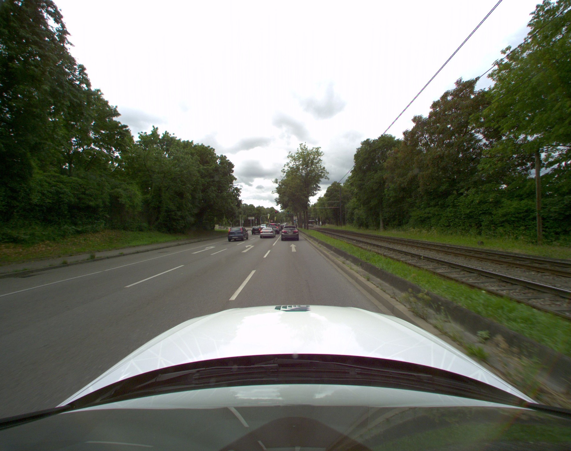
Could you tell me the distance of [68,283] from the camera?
20.5 ft

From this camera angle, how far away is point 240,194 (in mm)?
46394

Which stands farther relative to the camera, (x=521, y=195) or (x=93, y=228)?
(x=93, y=228)

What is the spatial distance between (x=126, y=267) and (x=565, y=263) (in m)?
16.3

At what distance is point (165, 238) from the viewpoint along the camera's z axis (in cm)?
2375

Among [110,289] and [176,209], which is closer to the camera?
[110,289]

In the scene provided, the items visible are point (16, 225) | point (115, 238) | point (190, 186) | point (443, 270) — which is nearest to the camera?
point (443, 270)

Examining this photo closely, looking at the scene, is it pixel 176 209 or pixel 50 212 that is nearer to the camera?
pixel 50 212

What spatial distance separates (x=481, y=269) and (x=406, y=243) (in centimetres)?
809

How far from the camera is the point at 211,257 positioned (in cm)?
1074

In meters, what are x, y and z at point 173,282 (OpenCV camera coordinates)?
(-3.25, 1.62, 6.01)

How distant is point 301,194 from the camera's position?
3999 centimetres

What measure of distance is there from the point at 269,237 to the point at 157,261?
18.3 m

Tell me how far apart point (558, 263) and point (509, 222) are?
7689 mm

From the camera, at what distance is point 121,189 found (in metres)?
19.6

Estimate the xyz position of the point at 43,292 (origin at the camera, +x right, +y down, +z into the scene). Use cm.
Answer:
(-613, 168, 532)

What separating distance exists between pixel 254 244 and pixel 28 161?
44.6 ft

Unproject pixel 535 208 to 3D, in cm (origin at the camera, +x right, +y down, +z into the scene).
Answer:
(1364, -86, 1185)

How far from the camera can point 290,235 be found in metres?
20.2

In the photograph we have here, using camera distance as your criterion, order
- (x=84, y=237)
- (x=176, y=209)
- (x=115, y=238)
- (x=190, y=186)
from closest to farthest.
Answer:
1. (x=84, y=237)
2. (x=115, y=238)
3. (x=176, y=209)
4. (x=190, y=186)

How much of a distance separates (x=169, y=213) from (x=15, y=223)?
1281 cm

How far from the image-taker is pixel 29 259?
10.6 metres

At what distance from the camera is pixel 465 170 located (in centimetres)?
1809
